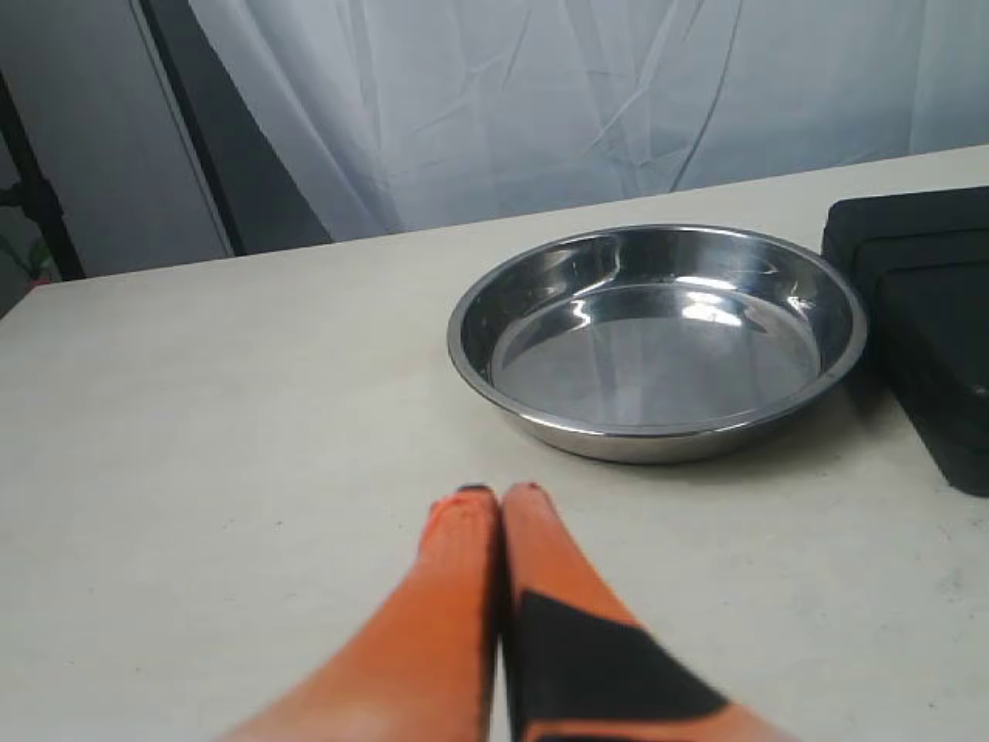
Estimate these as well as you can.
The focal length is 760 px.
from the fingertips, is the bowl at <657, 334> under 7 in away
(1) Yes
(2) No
2
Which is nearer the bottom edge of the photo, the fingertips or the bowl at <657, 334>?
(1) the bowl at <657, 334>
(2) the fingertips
2
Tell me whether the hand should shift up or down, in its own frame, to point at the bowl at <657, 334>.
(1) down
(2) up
1
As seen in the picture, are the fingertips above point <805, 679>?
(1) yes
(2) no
1
